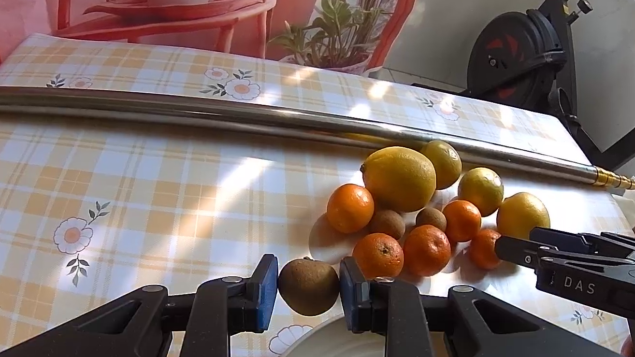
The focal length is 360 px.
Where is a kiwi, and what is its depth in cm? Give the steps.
Pixel: (308, 287)
Edge pixels: (301, 315), (315, 260)
Span in the image = sqrt((315 - 301)**2 + (315 - 260)**2) = 57 px
Actual span ~ 2.3 cm
Depth = focal length * actual span / span in the image = 360 * 2.3 / 57 = 14.5 cm
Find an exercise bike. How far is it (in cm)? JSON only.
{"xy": [550, 44], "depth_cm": 95.1}
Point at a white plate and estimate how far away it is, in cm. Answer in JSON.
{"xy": [338, 343], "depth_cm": 20.2}
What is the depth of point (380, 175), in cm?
28.8
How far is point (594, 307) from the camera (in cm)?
14.1
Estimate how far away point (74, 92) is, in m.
0.28
